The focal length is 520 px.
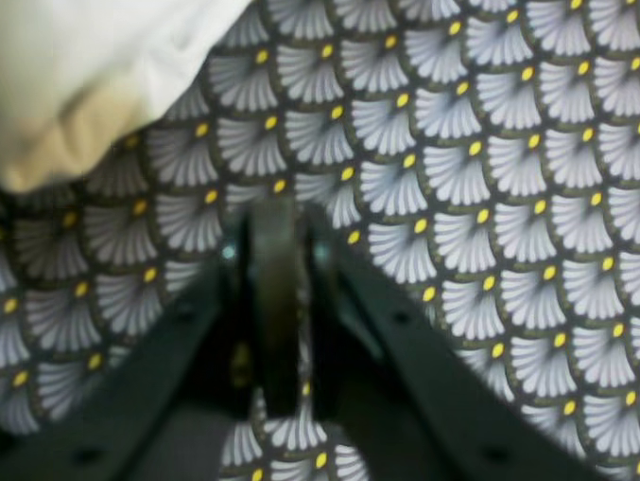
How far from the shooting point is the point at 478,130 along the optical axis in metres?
0.228

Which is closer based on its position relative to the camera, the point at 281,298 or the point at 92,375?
the point at 281,298

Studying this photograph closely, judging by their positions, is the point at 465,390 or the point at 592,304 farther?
the point at 592,304

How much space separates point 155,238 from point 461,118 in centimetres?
13.8

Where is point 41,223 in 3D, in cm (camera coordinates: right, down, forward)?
(-11.0, -0.6, 19.9)

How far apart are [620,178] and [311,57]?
0.144 meters

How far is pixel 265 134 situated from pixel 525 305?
0.425ft

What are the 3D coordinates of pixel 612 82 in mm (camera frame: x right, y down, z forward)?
(128, -69, 239)

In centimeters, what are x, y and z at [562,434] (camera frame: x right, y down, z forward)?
(10.0, 8.0, 21.4)

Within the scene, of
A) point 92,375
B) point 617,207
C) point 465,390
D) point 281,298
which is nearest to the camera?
point 465,390

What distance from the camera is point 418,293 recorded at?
214mm

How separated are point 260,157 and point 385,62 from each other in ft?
0.223

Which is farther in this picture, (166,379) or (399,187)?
(399,187)

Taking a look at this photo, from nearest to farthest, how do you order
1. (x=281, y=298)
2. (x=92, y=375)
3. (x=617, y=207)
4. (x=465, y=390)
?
(x=465, y=390)
(x=281, y=298)
(x=92, y=375)
(x=617, y=207)

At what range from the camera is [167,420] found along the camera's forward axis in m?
0.064

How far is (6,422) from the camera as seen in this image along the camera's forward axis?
184 mm

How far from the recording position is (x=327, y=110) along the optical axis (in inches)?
8.77

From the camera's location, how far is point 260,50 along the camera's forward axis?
22.2 cm

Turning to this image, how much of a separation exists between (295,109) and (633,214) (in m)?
0.153

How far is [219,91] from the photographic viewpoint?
217 mm

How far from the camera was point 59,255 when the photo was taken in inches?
7.81

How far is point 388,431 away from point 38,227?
0.575 feet

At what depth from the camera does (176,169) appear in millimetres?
210
